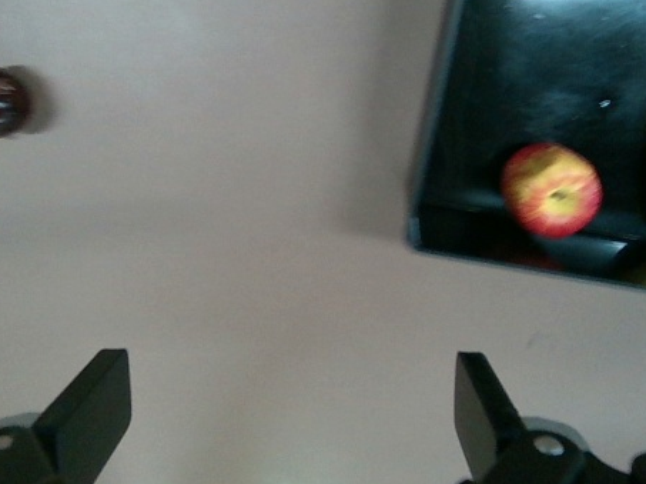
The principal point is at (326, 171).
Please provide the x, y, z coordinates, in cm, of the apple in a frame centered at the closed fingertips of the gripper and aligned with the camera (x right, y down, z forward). (18.3, -4.7, 25.7)
